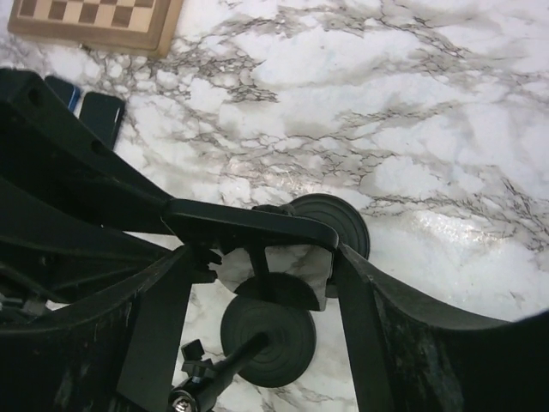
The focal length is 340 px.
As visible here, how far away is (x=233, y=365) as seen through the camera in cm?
28.2

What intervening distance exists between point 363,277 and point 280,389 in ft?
1.098

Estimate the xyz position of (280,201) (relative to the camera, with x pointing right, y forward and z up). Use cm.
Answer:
(0.5, 39.6, 0.8)

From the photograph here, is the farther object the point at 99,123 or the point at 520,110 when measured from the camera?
the point at 99,123

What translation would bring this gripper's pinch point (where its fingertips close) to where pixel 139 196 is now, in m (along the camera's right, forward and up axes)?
(-0.064, 0.023, 0.025)

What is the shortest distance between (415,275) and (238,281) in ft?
0.758

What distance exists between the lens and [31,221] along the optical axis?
0.424ft

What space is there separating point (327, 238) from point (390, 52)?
329 mm

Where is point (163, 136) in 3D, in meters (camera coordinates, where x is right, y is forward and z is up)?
(-0.152, 0.451, 0.096)

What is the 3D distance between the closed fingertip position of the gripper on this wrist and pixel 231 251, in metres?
0.014

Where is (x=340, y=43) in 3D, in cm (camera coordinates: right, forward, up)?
(7.5, 39.1, 19.2)

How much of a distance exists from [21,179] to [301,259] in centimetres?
12.8

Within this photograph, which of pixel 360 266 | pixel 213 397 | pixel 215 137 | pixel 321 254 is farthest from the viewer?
pixel 215 137

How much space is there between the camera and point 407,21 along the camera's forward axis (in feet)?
1.217

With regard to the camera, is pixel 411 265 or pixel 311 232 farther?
pixel 411 265

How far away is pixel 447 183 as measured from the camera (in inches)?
13.63

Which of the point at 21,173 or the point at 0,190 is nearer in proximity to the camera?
the point at 0,190

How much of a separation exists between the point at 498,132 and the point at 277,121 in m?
0.235

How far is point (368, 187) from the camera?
1.210 feet

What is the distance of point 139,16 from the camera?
1.467ft

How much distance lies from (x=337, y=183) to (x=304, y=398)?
242mm

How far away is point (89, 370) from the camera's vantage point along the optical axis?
69 millimetres

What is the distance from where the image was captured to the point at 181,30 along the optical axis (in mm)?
456

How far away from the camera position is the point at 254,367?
37.3 cm

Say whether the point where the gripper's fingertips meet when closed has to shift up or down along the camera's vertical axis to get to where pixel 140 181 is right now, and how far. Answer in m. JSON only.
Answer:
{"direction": "up", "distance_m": 0.033}

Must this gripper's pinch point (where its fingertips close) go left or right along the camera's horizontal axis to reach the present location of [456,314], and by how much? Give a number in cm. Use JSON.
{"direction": "right", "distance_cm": 4.5}

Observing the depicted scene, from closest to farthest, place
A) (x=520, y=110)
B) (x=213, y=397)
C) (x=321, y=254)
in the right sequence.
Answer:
(x=321, y=254)
(x=213, y=397)
(x=520, y=110)
